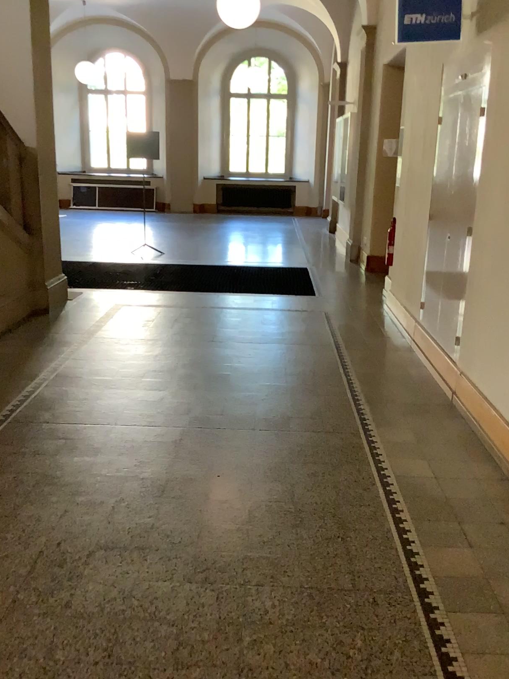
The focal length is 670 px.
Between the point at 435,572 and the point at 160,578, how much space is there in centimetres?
103

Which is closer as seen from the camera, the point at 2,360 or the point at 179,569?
the point at 179,569

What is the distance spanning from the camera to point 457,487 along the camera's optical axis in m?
3.23

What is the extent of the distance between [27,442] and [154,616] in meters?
1.57

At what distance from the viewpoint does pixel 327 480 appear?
3261mm

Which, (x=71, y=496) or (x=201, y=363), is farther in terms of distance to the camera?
(x=201, y=363)

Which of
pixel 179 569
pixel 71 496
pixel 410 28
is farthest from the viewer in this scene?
pixel 410 28

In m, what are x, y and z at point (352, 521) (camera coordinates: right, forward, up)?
(0.42, 2.89, -0.78)

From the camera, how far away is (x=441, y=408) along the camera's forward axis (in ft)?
13.9

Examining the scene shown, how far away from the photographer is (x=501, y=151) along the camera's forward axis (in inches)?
142

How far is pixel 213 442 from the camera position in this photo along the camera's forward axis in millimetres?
3666

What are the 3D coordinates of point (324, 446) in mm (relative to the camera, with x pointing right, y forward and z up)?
(380, 3658, -576)

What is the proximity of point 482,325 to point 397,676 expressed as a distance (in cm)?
208

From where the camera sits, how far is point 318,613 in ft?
7.62

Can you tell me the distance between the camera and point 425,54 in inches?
176

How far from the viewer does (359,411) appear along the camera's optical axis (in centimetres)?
413

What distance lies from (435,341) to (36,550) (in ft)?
9.92

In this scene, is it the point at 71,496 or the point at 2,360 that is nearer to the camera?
the point at 71,496

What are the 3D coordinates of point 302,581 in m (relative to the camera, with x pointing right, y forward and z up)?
(0.18, 2.49, -0.89)

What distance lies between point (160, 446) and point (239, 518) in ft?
2.77

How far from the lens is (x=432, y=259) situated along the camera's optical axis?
4764 millimetres

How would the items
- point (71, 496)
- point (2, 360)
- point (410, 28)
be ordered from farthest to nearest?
point (2, 360) > point (410, 28) > point (71, 496)

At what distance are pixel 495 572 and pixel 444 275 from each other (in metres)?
2.49
